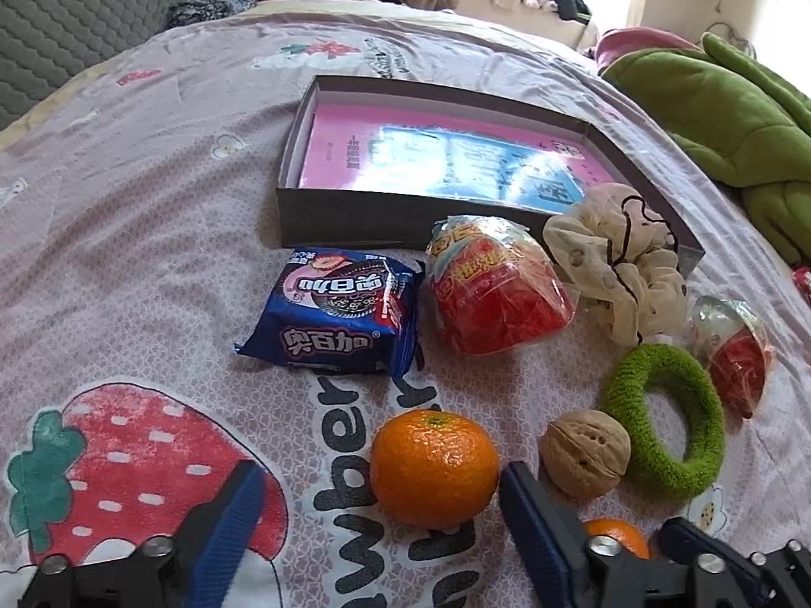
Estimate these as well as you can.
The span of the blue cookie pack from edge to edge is sixty millimetres.
